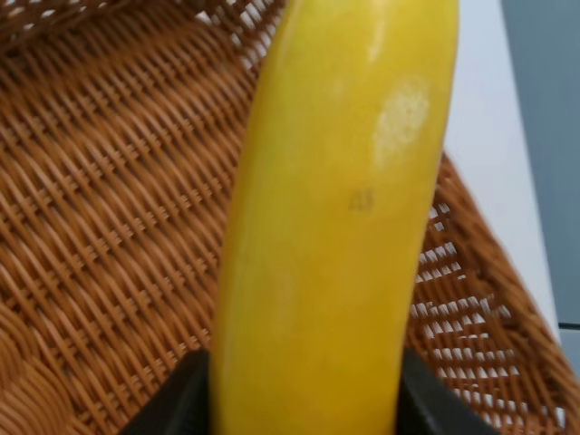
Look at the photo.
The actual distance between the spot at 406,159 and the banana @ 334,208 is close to 0.5in.
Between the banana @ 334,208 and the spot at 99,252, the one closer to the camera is the banana @ 334,208.
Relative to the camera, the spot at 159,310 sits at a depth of 8.5in.
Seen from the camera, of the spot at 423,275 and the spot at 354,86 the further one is the spot at 423,275.
